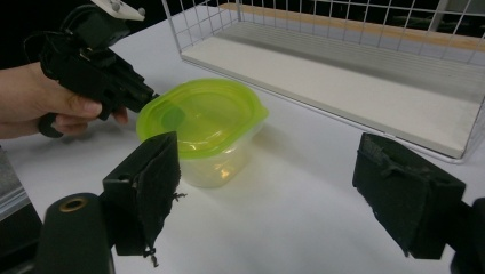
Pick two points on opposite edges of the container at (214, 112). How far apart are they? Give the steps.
Actual size ≈ 10.1 cm
Edge pixels: (170, 91), (247, 161)
Size in the image = √((247 − 170)² + (161 − 91)²) = 104 px
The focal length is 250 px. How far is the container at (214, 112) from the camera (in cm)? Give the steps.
Distance from the camera = focal length × actual size ÷ size in the image = 250 × 10.1 ÷ 104 = 24.3 cm
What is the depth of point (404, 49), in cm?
34.0
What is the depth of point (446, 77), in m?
0.284
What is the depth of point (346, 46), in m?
0.365
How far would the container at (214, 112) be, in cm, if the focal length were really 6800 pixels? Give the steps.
Distance from the camera = focal length × actual size ÷ size in the image = 6800 × 10.1 ÷ 104 = 660.4 cm
